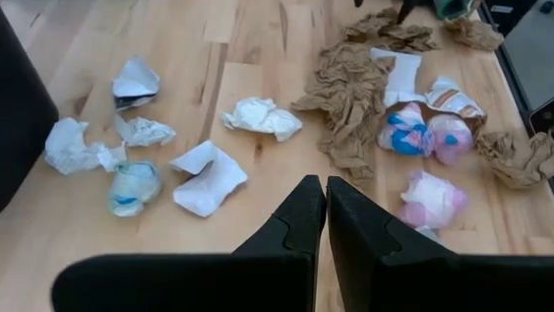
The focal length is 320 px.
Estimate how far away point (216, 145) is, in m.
0.321
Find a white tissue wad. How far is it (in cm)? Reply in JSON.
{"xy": [201, 194], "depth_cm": 28.2}
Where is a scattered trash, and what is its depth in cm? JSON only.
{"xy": [135, 188], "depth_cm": 25.6}
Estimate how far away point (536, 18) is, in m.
1.916
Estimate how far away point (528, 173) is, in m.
0.316
